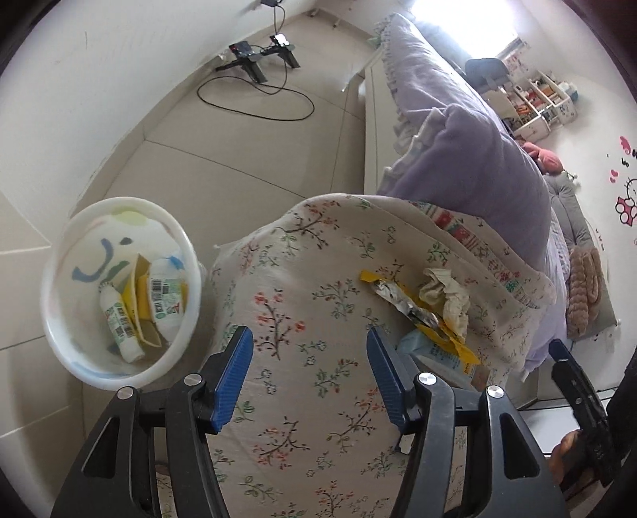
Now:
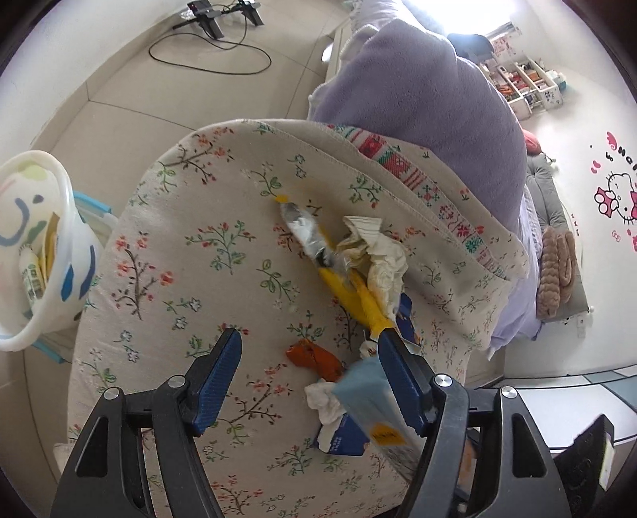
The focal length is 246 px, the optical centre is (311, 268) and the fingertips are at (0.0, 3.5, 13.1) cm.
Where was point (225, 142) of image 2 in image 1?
[333, 213]
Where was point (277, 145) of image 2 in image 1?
[374, 218]
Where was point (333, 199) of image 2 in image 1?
[414, 259]
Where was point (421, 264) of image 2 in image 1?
[474, 304]
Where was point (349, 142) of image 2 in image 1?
[429, 217]
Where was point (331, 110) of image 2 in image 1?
[411, 188]
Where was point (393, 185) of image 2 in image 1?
[458, 248]
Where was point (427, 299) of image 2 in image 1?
[476, 330]
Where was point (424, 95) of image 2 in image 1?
[481, 178]
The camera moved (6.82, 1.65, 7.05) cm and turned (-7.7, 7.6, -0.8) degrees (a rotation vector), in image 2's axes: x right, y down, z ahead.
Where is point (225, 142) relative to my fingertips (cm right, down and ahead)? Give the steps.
Match in image 1: (333, 213)
Lens distortion: too large to triangulate
Depth by eye ≈ 19.3 cm
Right of the camera ≈ -7.8 cm
Down from the camera ≈ -11.5 cm
From the fingertips = (right, down, depth) - fingertips = (-7.8, -11.5, 19.3) - (0.0, 3.5, 13.1) = (-7.8, -15.0, 6.2) cm
If I closed now, would that point be between the fingertips? no
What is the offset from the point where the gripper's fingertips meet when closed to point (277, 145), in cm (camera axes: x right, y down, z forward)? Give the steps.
Match in image 1: (374, 218)
Lens distortion: too large to triangulate
Depth by eye ≈ 19.8 cm
Right of the camera ≈ -3.0 cm
Down from the camera ≈ -11.0 cm
From the fingertips = (right, down, depth) - fingertips = (-3.0, -11.0, 19.8) - (0.0, 3.5, 13.1) = (-3.0, -14.5, 6.7) cm
If I closed now, would that point be between the fingertips? no
